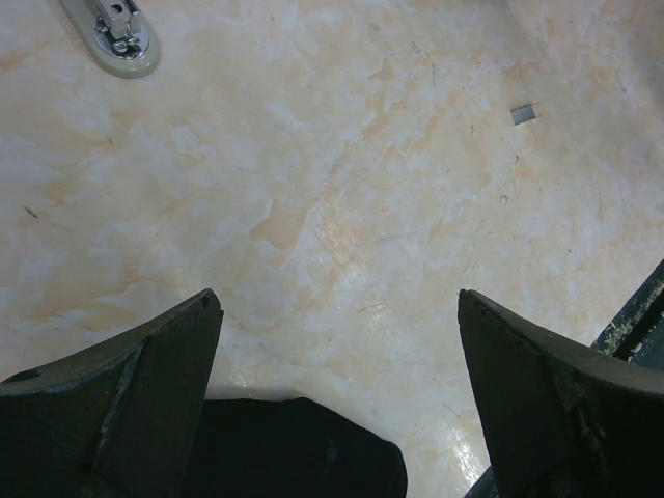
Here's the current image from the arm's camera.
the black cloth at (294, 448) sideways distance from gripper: Left 2.6 centimetres
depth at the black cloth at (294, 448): 23.7 centimetres
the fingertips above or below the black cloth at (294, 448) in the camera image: Above
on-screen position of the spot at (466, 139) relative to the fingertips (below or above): Above
